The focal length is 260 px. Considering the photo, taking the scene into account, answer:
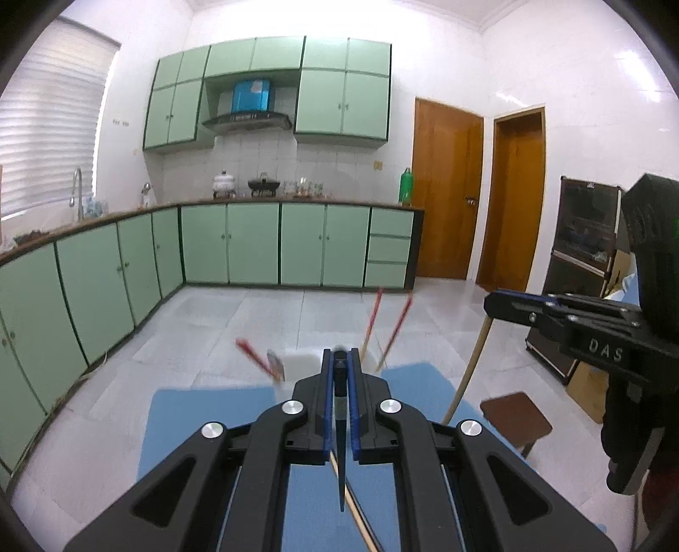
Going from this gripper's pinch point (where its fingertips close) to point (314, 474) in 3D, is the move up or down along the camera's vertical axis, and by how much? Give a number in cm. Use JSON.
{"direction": "down", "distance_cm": 21.7}

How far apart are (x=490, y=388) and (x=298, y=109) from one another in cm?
235.8

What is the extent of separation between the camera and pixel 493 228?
2483mm

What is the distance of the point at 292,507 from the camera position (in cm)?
23.4

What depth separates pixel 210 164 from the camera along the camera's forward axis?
2199mm

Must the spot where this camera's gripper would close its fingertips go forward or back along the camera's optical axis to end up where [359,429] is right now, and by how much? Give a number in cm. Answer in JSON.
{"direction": "back", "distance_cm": 5.9}

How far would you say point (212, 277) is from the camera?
2117 millimetres

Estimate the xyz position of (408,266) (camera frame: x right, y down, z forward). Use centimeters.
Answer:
(59.7, -20.0, 219.4)

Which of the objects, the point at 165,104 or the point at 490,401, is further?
the point at 165,104

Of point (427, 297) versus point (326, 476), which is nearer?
point (326, 476)

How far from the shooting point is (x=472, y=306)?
2.134 metres

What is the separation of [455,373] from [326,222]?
1444mm

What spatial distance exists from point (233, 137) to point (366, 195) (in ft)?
4.867

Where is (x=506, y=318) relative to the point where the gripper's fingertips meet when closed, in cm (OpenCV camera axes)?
(10.9, -1.6, 1.4)

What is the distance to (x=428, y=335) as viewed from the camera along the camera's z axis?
5.416 ft

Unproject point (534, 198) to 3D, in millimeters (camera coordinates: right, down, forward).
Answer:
(1857, -868, 1857)

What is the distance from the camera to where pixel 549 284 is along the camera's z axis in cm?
124.4

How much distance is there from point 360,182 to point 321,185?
560mm

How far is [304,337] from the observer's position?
154.3 cm

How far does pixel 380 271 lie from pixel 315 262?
1.815 feet

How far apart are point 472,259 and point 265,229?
2.289 m

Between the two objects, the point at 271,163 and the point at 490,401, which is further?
the point at 271,163

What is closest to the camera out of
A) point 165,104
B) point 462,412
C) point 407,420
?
point 407,420

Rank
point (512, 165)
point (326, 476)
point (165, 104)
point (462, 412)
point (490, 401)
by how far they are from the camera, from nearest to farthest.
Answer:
point (326, 476)
point (462, 412)
point (490, 401)
point (165, 104)
point (512, 165)

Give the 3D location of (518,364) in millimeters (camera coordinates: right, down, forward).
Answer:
(1132, 478, 1308)

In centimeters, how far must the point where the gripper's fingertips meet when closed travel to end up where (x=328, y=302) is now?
192.6

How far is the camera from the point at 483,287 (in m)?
2.661
